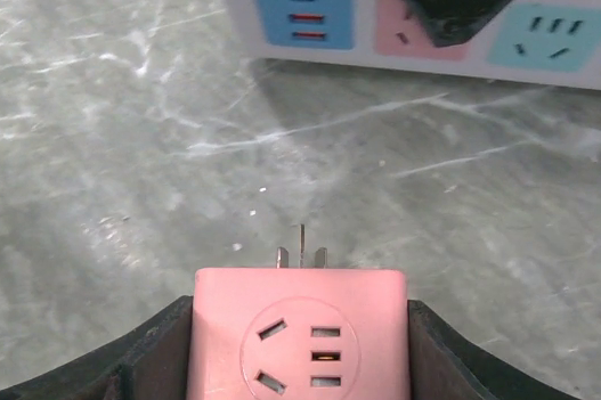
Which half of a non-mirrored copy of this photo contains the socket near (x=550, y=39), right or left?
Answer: right
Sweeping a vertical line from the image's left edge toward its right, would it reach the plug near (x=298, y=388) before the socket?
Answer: yes
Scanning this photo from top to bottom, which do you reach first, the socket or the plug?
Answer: the socket
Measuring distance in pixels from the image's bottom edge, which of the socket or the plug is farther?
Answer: the socket
